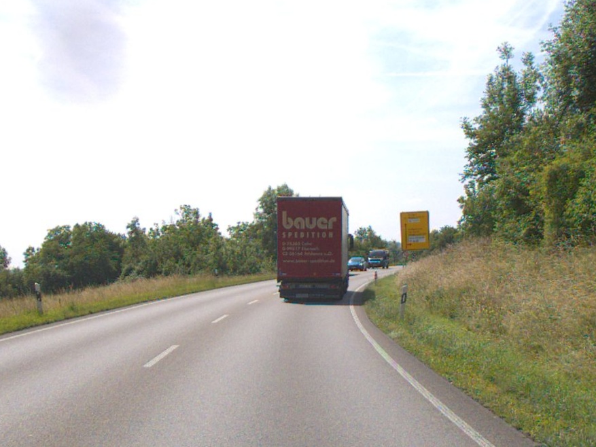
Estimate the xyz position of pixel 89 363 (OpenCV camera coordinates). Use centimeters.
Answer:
(-322, 206, 1684)

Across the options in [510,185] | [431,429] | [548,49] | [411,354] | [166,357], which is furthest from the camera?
[510,185]

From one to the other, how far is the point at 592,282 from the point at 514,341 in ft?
6.38

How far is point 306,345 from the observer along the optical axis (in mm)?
20796

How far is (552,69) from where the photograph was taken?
32975 mm

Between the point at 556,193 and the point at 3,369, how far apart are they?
1791 centimetres

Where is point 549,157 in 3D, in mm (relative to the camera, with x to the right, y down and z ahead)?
(7806, -1941, 34305)

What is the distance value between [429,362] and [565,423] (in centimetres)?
668

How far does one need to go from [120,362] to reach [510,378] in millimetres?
6051

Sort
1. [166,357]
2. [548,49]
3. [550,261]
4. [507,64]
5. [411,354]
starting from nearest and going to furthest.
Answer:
[166,357] < [411,354] < [550,261] < [548,49] < [507,64]

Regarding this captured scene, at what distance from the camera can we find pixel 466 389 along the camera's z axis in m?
13.8

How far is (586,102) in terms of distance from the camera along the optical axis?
3217 centimetres

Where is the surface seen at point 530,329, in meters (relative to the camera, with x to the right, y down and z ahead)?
(4.22, 1.83, 19.93)

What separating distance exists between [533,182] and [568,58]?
17.6 ft

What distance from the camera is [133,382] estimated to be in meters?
14.1

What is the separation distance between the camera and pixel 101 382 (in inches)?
553

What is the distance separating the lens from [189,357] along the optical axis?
17703 mm

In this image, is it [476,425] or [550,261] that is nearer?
[476,425]

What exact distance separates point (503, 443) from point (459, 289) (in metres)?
22.6

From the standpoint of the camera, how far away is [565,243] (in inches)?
1075

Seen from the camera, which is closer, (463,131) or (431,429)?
(431,429)

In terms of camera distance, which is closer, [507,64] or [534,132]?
[534,132]

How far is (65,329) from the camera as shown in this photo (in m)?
25.6
